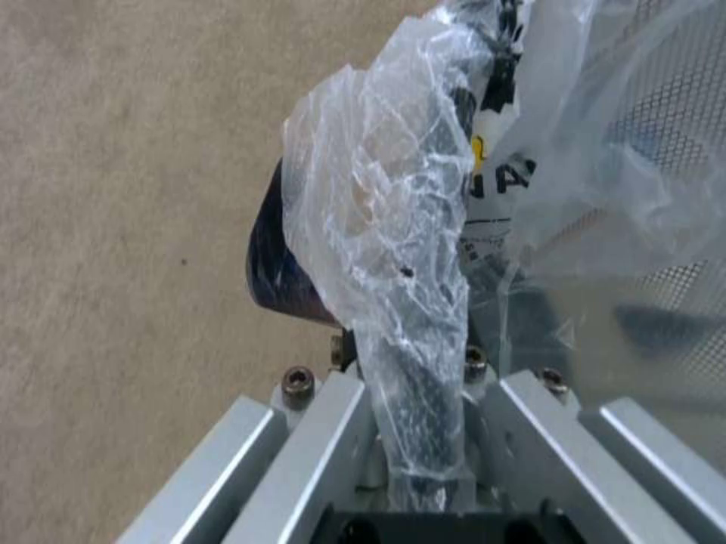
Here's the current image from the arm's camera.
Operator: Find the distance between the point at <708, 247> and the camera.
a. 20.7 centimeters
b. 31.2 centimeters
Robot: a
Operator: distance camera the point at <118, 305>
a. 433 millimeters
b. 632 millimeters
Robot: a
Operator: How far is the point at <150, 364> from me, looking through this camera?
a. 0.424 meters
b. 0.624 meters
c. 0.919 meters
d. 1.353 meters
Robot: a
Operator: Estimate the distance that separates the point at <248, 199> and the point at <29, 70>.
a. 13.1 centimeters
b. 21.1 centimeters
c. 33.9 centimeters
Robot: c
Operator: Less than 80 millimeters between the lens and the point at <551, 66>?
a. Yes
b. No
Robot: b
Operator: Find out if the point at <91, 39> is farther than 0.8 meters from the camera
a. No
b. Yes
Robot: a
